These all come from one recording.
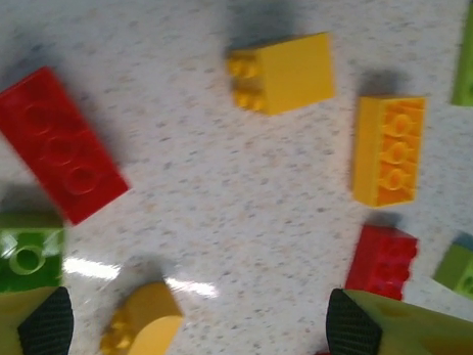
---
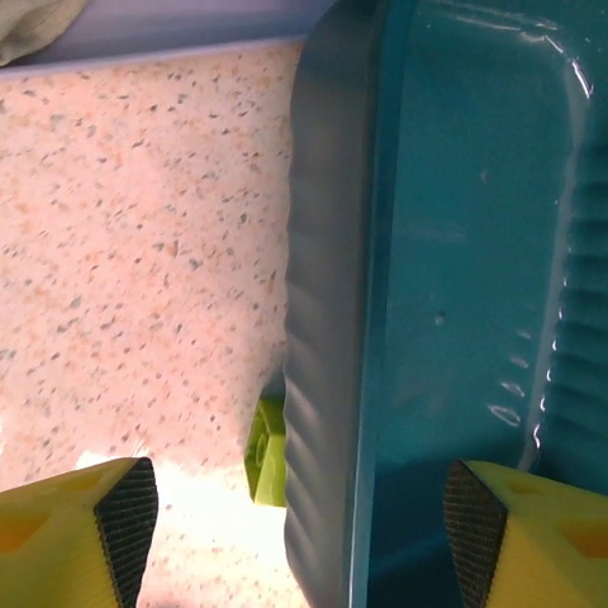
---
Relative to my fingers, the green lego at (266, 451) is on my left.
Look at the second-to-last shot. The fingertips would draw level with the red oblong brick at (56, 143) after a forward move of 84 mm.
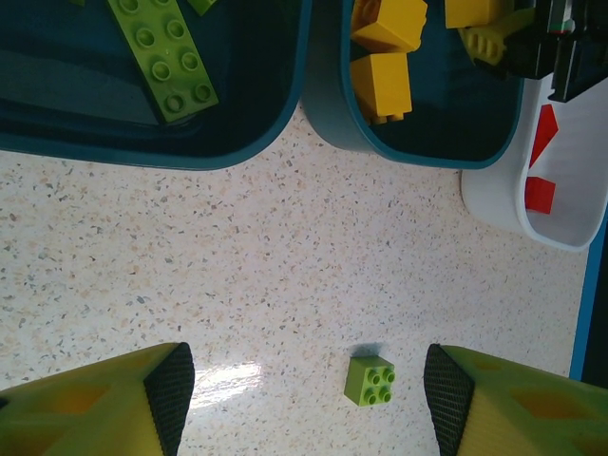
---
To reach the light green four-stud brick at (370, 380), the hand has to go right.
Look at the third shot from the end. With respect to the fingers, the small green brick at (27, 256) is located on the left.
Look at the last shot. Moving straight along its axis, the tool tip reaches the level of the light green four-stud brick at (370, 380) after 130 mm.
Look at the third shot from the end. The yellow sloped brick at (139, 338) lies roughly 114 mm from the fingertips.
